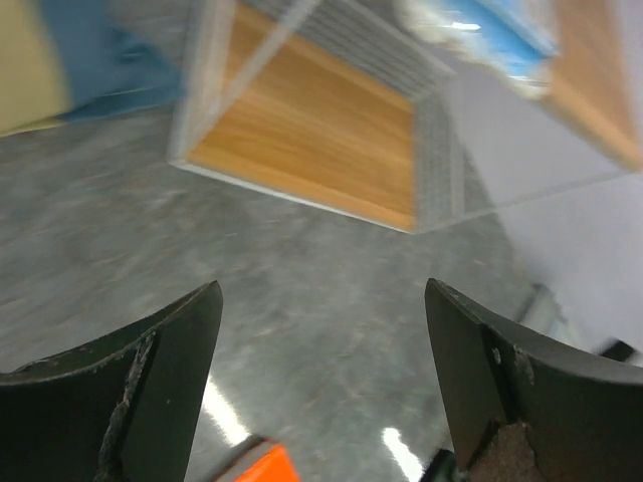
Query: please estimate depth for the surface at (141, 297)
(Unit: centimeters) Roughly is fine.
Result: Depth: 31 centimeters.
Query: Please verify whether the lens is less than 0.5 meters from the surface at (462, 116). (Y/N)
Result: N
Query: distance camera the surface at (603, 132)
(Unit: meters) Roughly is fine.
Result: The depth is 0.28 meters.
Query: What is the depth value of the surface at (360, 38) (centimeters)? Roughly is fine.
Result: Roughly 46 centimeters.
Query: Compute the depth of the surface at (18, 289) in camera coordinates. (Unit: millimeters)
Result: Roughly 266 millimeters.
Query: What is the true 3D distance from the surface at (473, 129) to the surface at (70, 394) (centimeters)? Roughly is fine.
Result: Approximately 68 centimeters.
